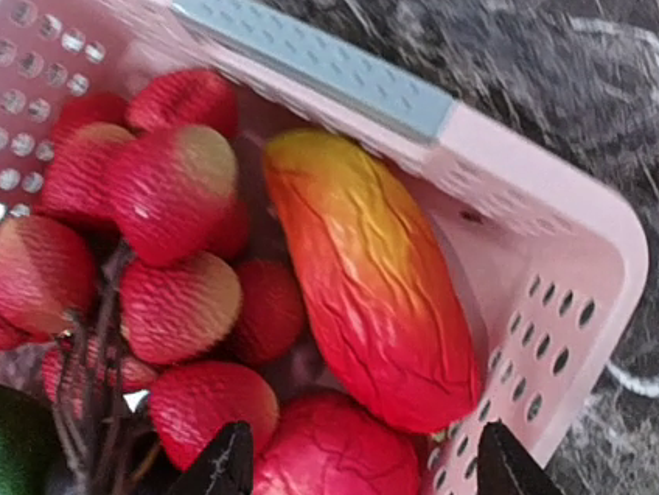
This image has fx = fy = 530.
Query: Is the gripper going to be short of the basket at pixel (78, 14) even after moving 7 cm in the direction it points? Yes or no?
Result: Yes.
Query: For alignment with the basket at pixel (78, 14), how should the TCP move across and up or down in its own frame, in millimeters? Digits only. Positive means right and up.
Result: (-102, 68)
